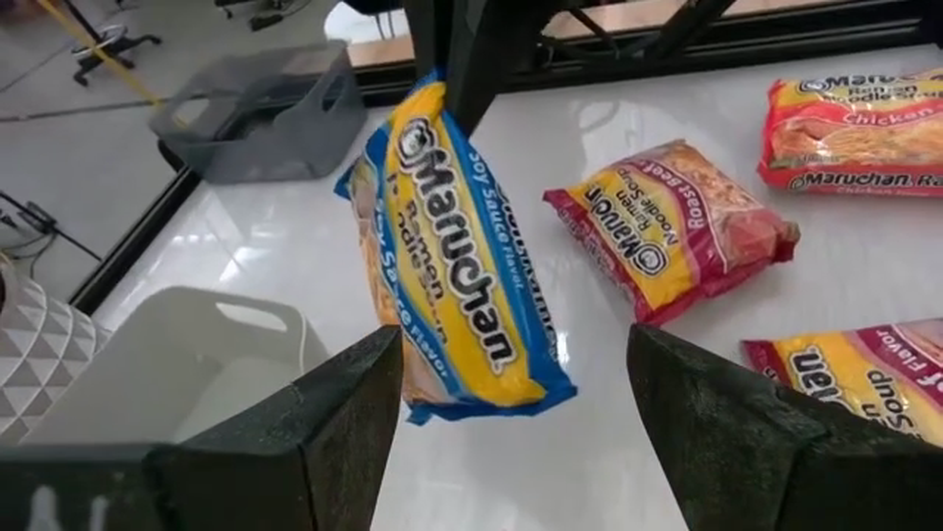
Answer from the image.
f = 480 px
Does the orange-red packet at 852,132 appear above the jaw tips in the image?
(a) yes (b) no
a

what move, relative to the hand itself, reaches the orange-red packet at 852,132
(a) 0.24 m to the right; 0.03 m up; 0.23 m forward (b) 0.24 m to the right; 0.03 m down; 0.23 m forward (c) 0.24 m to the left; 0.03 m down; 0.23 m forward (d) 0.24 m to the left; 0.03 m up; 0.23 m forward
a

